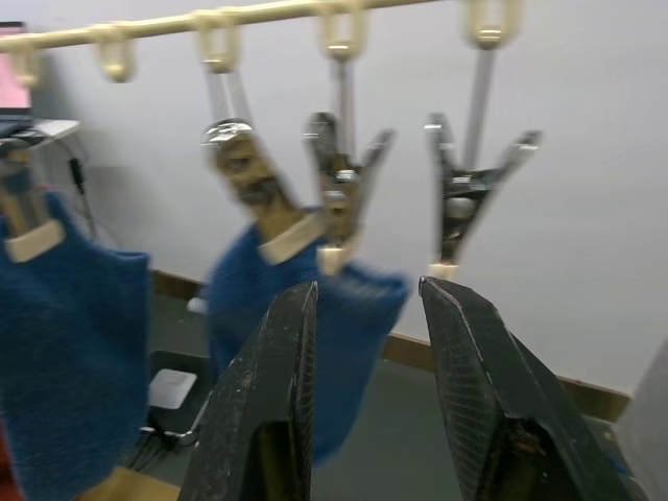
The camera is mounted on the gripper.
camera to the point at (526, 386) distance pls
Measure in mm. 64
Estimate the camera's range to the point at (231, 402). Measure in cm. 6.4
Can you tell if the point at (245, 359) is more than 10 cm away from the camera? no
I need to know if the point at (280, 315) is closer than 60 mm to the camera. no
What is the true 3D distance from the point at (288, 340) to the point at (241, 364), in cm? 0.9
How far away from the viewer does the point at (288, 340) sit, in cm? 7.4
